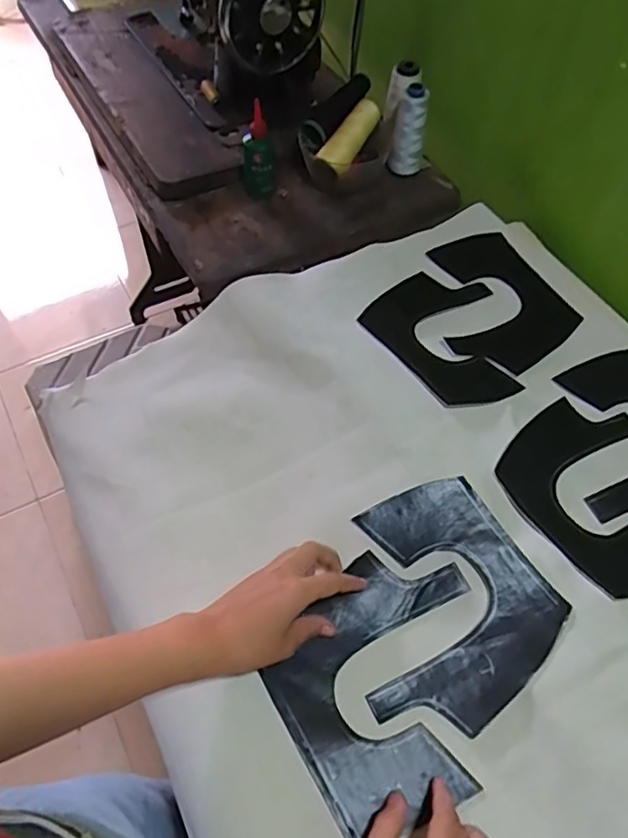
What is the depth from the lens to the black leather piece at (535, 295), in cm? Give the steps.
Edges: (434, 248), (542, 359)
Real size across the line of sight ≈ 17.6 cm
Size in pixels = √((542 − 434)² + (359 − 248)²) = 155 px
Focal length ≈ 600 px
Distance = focal length × real size ÷ size in pixels = 600 × 17.6 ÷ 155 = 68.1 cm
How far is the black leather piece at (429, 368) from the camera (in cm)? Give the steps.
Edges: (399, 283), (515, 393)
Real size across the line of sight ≈ 17.3 cm
Size in pixels = √((515 − 399)² + (393 − 283)²) = 160 px
Distance = focal length × real size ÷ size in pixels = 600 × 17.3 ÷ 160 = 64.9 cm
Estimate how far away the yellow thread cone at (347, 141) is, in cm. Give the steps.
Edges: (375, 103), (329, 166)
Real size across the line of sight ≈ 10.3 cm
Size in pixels = √((375 − 329)² + (166 − 103)²) = 78 px
Distance = focal length × real size ÷ size in pixels = 600 × 10.3 ÷ 78 = 79.2 cm
